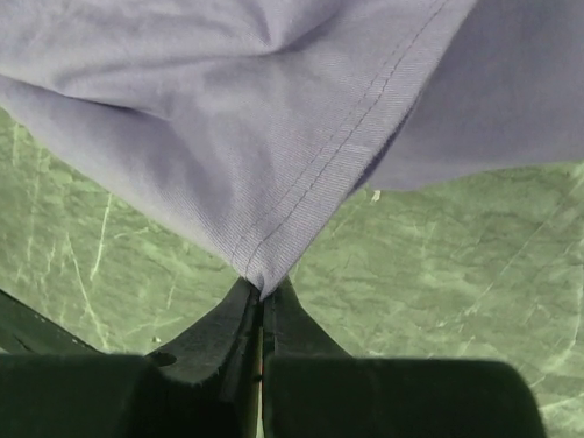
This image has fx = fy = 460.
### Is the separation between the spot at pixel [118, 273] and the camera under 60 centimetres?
yes

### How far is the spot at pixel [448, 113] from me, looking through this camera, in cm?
~19.7 centimetres

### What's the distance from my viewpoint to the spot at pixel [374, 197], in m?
~0.231 metres

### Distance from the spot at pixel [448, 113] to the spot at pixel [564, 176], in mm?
~52 millimetres

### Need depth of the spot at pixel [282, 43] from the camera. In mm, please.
~189 millimetres

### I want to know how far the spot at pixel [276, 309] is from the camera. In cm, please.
~10.3 centimetres

